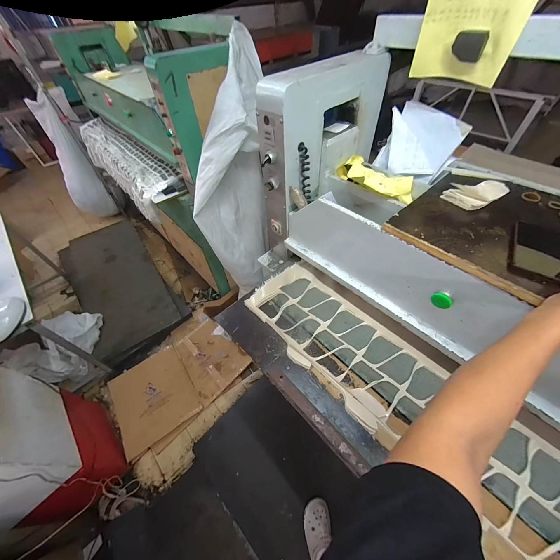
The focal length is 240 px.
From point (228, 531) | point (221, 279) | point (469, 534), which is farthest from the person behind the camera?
point (221, 279)

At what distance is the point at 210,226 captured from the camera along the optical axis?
1.243 meters

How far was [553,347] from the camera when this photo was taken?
1.041 ft

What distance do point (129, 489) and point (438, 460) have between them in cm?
182.2

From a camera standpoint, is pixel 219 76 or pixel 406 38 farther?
pixel 219 76

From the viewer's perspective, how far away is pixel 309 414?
0.559m

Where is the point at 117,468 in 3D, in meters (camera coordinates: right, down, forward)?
(-0.897, 1.041, 1.321)

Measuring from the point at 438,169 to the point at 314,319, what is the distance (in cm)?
61.5

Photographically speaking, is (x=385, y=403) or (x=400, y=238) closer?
(x=400, y=238)

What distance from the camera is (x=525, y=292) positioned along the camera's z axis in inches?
15.84

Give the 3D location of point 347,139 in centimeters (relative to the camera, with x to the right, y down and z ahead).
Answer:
(21.0, -44.0, 74.9)

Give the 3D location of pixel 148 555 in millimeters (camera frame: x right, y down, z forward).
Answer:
(-667, 1393, 1209)

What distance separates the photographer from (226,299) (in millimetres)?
1966

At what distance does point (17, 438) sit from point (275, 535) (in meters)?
1.171

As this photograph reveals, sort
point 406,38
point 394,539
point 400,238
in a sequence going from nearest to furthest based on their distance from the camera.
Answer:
point 394,539
point 400,238
point 406,38

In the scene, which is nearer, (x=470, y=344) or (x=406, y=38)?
(x=470, y=344)

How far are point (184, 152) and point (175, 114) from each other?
0.155 m

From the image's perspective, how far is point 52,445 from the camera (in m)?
0.983

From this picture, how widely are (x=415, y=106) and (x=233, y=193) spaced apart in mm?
884

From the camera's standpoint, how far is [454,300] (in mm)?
507

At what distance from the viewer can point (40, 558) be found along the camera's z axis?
968 millimetres

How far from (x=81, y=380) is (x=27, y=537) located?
887 mm

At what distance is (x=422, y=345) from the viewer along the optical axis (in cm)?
65.4
